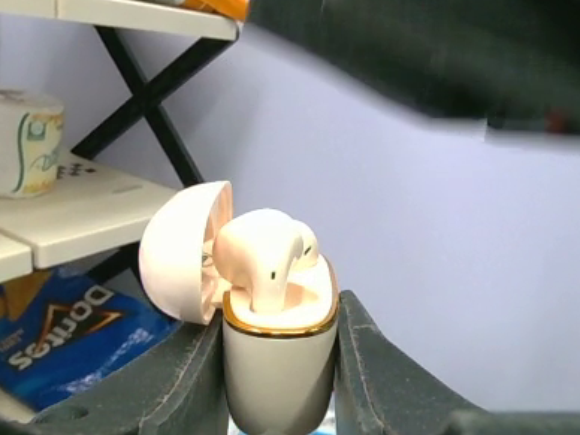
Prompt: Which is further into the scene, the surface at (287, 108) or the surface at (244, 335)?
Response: The surface at (287, 108).

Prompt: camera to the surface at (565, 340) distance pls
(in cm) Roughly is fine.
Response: About 69 centimeters.

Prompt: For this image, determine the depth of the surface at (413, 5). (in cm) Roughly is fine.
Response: About 12 centimeters.

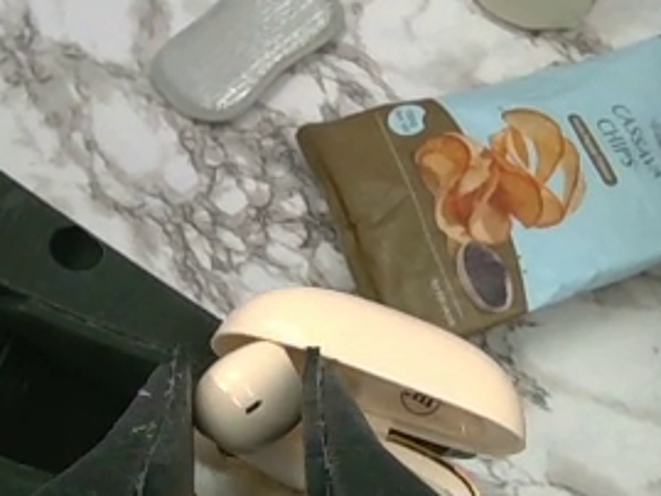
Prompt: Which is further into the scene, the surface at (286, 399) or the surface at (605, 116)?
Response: The surface at (605, 116).

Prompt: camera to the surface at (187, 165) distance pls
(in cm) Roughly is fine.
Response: About 70 centimeters.

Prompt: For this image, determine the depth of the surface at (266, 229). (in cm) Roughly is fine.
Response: About 68 centimeters.

